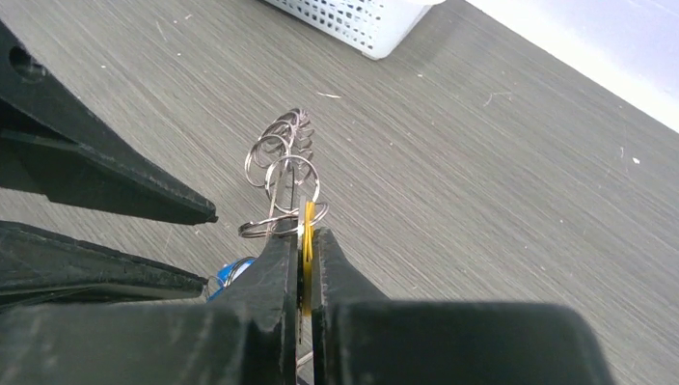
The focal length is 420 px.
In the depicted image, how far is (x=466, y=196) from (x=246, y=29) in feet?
0.988

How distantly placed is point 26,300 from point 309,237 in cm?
7.7

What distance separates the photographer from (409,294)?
32.3cm

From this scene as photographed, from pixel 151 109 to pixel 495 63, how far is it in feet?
1.368

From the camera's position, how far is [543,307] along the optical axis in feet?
0.121

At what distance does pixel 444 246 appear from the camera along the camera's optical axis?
35.7 centimetres

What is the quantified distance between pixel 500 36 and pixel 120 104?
1.622 ft

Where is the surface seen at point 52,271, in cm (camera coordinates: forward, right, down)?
(10.1, -7.3, 2.0)

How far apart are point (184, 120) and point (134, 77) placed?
73 mm

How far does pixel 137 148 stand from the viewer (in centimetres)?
34.0

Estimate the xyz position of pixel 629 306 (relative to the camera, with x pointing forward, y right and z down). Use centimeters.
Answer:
(36.6, 24.5, 9.6)

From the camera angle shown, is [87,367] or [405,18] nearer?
[87,367]

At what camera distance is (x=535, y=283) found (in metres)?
0.357

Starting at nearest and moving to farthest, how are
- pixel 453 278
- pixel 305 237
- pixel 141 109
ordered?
pixel 305 237
pixel 453 278
pixel 141 109

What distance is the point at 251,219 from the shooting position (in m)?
0.327

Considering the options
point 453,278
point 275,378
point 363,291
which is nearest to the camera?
point 275,378

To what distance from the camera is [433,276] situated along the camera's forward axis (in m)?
0.338

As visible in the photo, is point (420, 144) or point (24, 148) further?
point (420, 144)

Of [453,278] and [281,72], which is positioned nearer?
[453,278]

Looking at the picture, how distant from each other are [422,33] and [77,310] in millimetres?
569

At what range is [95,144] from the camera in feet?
0.381

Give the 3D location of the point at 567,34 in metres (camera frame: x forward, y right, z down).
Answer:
(0.586, 0.314, -0.219)

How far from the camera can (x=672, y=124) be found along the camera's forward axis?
1.788ft
